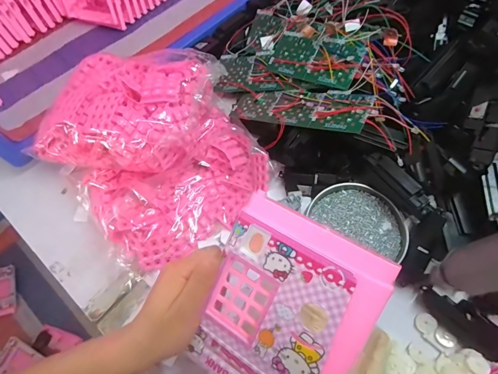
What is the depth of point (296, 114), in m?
0.462
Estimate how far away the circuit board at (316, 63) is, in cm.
47.4
